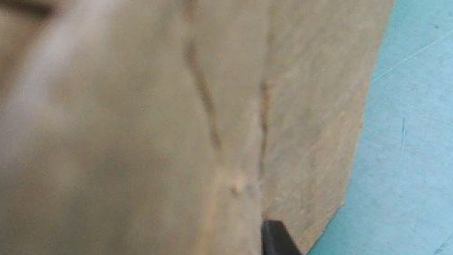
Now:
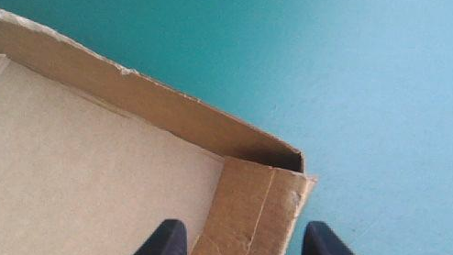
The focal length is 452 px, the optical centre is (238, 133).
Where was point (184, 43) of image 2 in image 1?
out of view
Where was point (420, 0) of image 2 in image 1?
out of view
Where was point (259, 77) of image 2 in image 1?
out of view
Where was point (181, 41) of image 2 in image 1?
out of view
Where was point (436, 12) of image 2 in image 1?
out of view
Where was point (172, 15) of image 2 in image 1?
out of view
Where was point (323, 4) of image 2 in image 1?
out of view
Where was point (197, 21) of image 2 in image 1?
out of view
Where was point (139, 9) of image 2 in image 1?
out of view
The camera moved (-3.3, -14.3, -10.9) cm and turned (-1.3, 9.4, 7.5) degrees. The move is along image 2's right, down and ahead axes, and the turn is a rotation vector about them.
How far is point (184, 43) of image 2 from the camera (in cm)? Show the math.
In image 1: out of view, so can't triangulate
Estimated depth ≈ 36.7 cm
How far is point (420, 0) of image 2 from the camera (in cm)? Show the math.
In image 1: out of view, so can't triangulate
Estimated depth ≈ 35.7 cm
